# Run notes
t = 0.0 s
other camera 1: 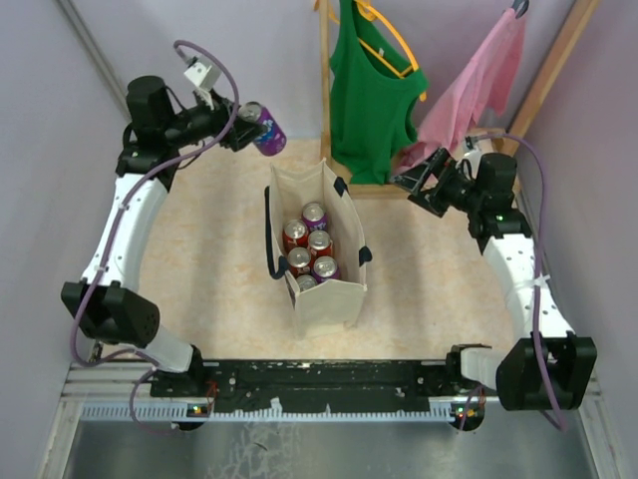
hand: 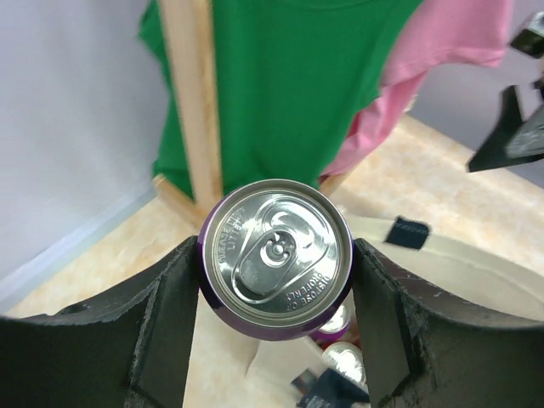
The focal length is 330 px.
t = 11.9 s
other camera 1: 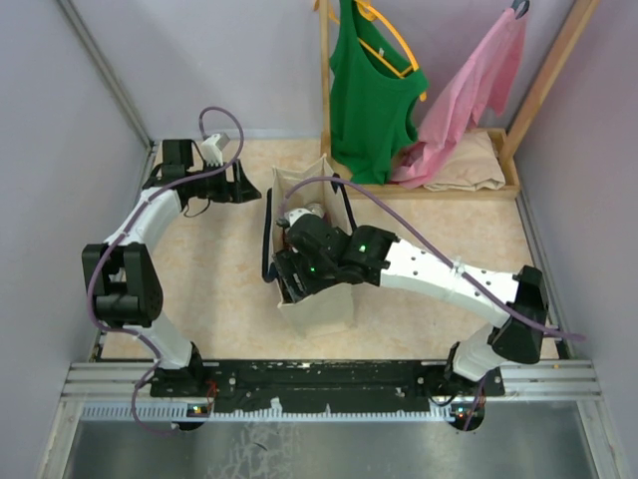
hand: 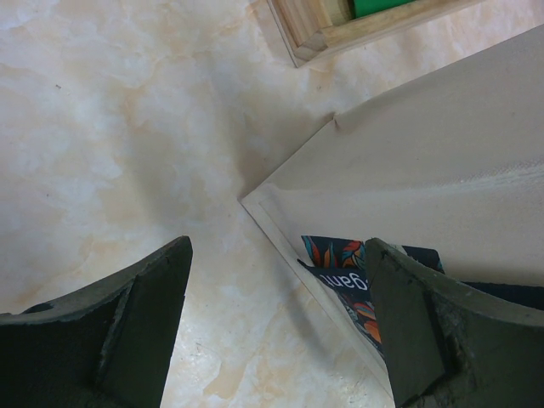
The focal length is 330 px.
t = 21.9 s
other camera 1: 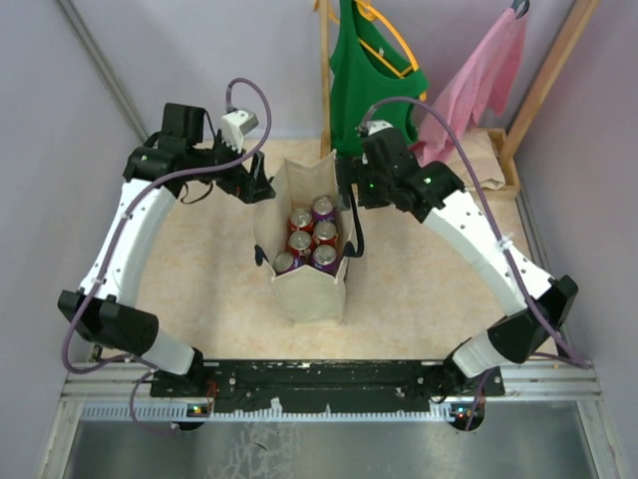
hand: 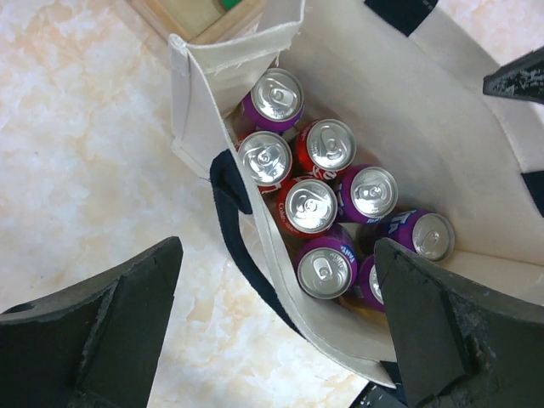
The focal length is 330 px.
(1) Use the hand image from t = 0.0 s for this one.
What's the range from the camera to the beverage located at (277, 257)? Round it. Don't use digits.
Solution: thirteen centimetres
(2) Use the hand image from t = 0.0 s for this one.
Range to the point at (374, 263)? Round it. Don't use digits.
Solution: eleven centimetres
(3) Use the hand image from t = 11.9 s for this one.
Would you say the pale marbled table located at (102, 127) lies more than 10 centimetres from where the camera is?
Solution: yes
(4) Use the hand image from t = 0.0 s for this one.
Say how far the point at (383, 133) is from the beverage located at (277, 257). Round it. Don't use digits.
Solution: forty-eight centimetres
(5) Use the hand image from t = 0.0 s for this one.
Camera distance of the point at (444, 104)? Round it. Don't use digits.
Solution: eighty centimetres
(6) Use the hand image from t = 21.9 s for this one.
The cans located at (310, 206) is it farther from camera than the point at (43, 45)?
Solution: no
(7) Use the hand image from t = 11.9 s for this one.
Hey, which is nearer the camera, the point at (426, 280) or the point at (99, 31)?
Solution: the point at (426, 280)
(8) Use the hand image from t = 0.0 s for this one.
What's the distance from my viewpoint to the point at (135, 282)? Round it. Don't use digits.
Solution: nine centimetres
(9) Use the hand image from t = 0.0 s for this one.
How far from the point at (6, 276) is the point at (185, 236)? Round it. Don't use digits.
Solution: twenty-six centimetres
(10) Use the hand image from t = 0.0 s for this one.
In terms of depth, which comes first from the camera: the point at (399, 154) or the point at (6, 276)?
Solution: the point at (6, 276)
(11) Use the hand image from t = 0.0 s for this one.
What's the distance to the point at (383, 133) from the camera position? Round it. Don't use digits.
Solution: fifty-five centimetres
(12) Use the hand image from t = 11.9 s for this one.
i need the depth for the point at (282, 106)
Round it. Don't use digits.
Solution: thirty-two centimetres
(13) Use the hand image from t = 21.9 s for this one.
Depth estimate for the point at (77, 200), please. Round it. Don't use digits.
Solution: thirty-nine centimetres
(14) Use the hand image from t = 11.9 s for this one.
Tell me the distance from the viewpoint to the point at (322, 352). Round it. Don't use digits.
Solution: thirty-four centimetres
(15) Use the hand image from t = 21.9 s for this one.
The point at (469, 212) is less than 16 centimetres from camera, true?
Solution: no
